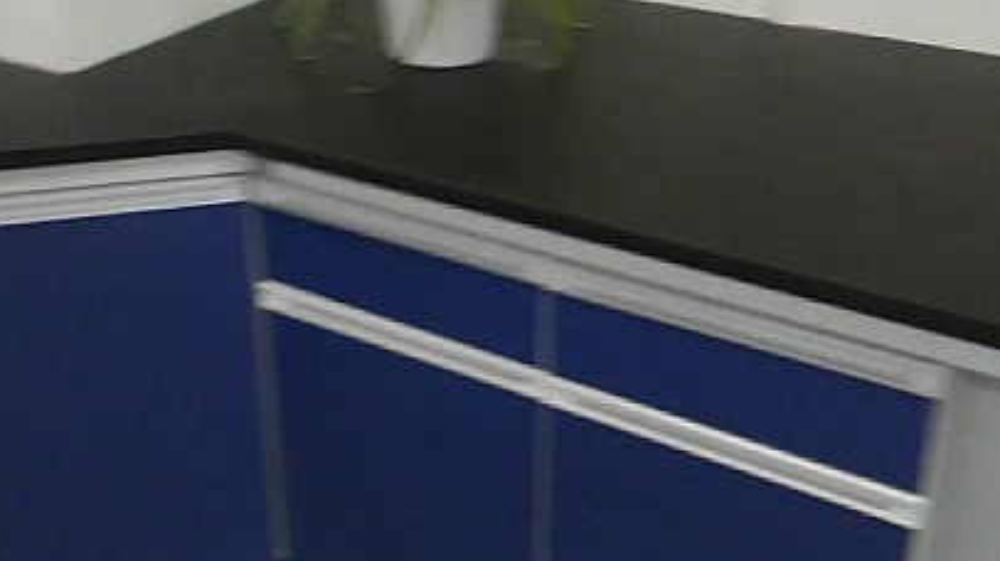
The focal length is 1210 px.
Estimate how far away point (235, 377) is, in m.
1.561
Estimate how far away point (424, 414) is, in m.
1.461
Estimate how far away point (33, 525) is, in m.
1.607
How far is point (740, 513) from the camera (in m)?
1.271
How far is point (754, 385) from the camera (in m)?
1.202
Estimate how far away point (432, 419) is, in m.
1.456
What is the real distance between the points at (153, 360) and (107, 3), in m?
0.459
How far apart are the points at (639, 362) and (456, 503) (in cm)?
35.4
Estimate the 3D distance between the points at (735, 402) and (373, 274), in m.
0.449
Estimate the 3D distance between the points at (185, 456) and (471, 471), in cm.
40.4
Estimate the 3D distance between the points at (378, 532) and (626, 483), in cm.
40.3
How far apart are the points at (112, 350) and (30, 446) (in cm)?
17.5
